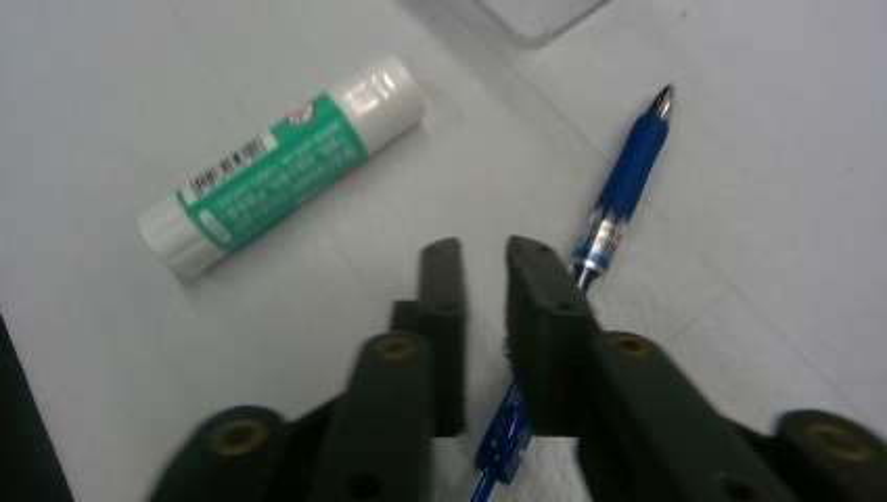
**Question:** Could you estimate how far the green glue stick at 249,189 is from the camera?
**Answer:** 14.0 centimetres

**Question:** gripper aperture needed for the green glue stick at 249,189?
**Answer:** 2.4 centimetres

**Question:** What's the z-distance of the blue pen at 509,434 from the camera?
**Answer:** 12.3 centimetres

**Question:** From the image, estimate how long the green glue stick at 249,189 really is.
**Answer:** 9.5 centimetres

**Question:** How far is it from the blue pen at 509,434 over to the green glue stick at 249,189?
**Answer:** 10.5 centimetres

